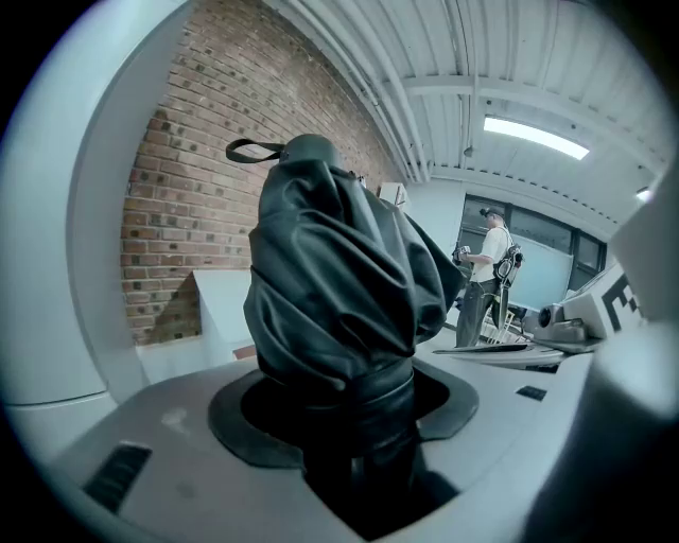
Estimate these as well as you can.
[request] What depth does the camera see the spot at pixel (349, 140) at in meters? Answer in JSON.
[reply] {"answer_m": 1.21}
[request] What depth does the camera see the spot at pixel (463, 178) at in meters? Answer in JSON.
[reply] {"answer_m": 2.26}
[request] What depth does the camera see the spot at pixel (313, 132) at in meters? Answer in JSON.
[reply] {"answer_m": 0.90}
